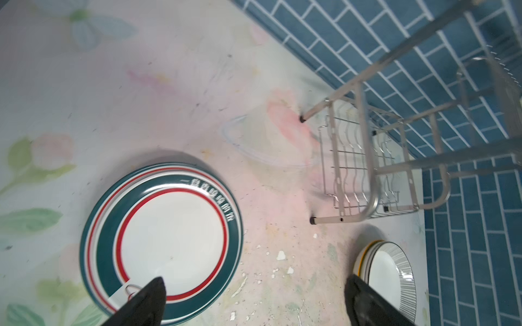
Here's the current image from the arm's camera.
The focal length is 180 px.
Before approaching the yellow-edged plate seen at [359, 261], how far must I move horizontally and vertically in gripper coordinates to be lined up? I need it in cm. 23.6 centimetres right, 26.2 centimetres down
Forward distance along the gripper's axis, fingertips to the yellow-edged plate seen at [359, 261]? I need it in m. 0.223 metres
